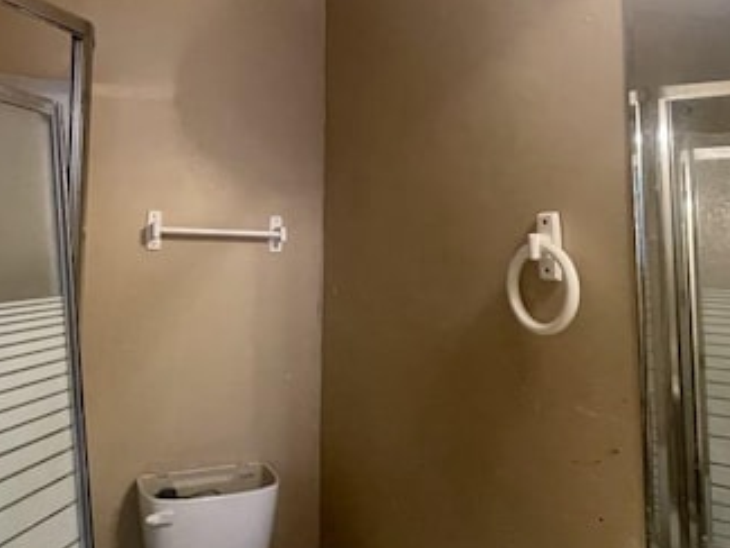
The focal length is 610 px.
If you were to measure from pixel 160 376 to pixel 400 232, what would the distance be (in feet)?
3.09

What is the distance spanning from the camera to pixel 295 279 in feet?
7.25

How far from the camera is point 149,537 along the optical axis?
1819mm

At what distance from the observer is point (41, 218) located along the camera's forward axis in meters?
1.28

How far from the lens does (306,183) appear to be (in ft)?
7.28

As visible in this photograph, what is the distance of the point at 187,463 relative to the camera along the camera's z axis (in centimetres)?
205

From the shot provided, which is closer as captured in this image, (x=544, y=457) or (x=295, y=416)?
(x=544, y=457)

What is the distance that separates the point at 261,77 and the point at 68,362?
127 cm

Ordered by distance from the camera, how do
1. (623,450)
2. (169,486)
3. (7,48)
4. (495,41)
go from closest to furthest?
(623,450)
(495,41)
(7,48)
(169,486)

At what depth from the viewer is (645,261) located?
109cm

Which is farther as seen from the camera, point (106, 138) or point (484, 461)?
point (106, 138)

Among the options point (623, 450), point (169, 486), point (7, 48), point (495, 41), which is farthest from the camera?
point (169, 486)

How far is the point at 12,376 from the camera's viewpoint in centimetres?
114

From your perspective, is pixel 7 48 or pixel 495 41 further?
pixel 7 48

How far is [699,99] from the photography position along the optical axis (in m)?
1.03

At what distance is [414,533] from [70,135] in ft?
4.53

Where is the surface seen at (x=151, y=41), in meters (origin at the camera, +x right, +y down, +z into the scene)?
(-0.74, -0.81, 1.92)

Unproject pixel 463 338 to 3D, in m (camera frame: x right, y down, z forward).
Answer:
(0.21, 0.14, 1.50)

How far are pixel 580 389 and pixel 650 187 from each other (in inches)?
14.9

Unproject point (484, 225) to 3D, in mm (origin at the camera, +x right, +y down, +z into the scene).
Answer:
(247, -116, 1427)

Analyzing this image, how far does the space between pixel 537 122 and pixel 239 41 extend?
1.25m

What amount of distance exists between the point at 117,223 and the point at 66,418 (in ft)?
2.63

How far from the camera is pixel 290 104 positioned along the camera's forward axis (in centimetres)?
218
